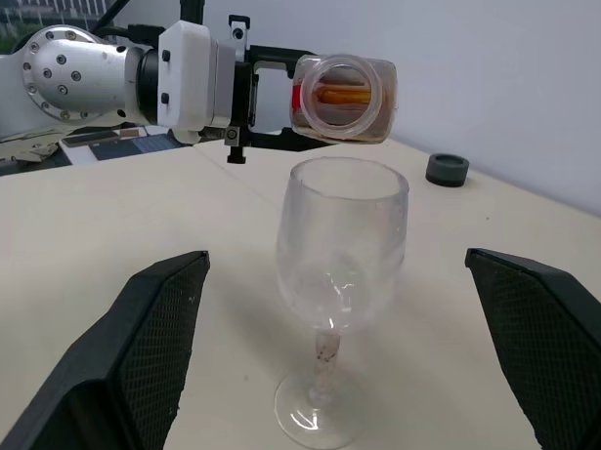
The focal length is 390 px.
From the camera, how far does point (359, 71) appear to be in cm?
18.8

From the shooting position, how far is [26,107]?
0.785 feet

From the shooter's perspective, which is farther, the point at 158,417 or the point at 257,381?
the point at 257,381

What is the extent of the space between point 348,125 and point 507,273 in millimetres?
131

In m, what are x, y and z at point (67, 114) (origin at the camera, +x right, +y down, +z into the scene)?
(-0.148, -0.070, 0.244)

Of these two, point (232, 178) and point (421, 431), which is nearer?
point (421, 431)

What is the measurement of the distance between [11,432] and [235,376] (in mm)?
251

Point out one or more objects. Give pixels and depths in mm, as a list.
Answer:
- little amber drink [334, 93]: 193 mm

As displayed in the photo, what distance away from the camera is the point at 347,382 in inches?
11.27

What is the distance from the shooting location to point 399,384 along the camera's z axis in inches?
11.26

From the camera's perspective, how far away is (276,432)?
0.25 meters

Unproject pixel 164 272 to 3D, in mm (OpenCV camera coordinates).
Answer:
(-28, 10, 79)

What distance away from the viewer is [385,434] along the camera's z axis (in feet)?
0.83

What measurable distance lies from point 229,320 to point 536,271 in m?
0.29

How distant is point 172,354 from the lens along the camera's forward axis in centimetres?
7.5

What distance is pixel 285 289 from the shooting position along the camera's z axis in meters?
0.21

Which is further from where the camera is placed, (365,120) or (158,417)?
(365,120)

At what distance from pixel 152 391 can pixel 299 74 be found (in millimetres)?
169
